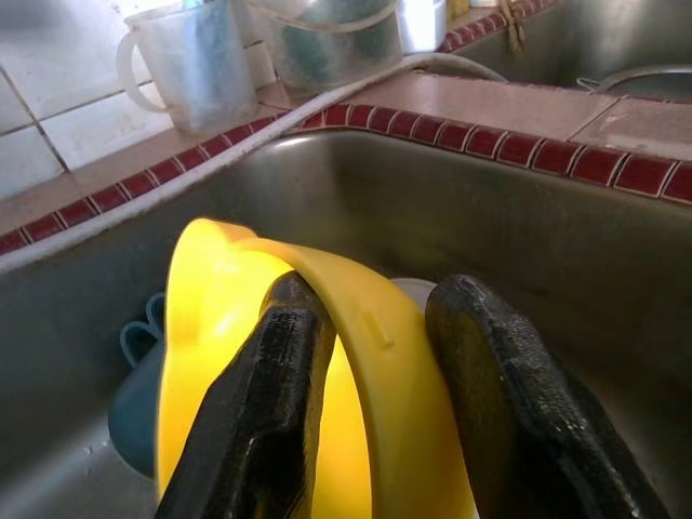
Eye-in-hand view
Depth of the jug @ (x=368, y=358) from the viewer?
It's 78 millimeters away.
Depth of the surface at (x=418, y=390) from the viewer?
It's 80 millimeters away.
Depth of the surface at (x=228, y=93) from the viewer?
It's 312 millimeters away.
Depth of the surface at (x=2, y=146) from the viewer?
It's 288 millimeters away.
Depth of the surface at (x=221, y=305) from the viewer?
It's 170 millimeters away.
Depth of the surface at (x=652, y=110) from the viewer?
It's 228 millimeters away.
